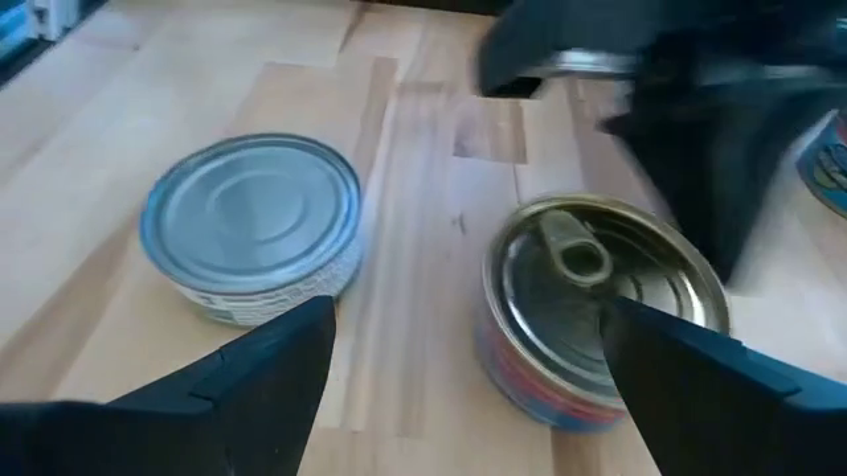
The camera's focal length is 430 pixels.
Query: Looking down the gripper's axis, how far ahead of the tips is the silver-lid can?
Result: ~6.3 centimetres.
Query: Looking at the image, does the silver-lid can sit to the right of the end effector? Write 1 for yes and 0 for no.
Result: 0
